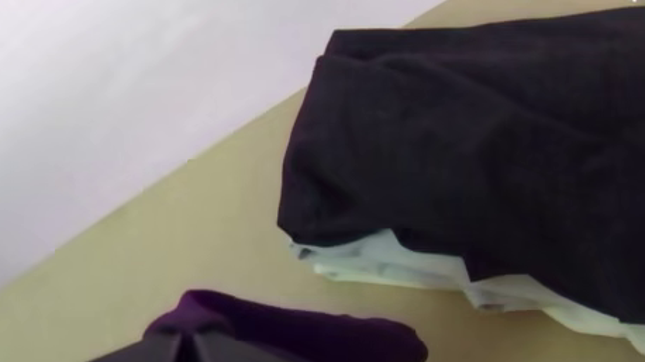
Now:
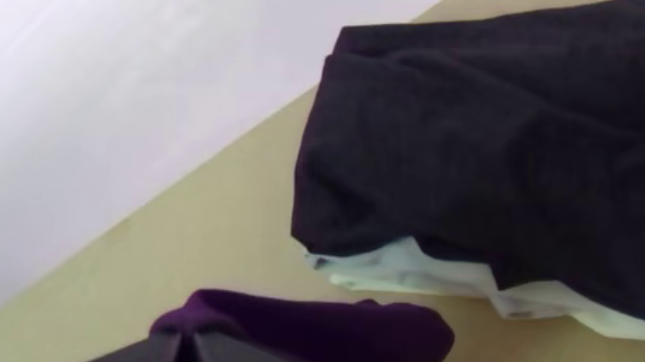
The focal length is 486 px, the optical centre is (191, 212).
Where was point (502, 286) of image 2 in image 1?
[474, 278]
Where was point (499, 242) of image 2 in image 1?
[472, 237]
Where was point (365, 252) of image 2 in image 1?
[346, 243]
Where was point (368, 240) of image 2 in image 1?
[349, 231]
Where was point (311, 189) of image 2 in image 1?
[297, 182]
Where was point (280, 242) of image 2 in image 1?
[267, 232]
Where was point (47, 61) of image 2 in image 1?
[48, 52]
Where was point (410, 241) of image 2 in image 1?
[389, 233]
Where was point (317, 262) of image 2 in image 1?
[301, 252]
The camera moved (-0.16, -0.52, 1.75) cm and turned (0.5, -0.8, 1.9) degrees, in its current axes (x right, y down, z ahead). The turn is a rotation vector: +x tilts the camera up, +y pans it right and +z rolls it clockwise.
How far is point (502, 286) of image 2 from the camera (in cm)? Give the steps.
Match in image 1: (474, 278)
Lens distortion: too large to triangulate
Estimated depth: about 21.2 cm
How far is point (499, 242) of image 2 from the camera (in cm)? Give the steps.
Match in image 1: (472, 237)
Lens distortion: too large to triangulate
Estimated depth: about 20.3 cm
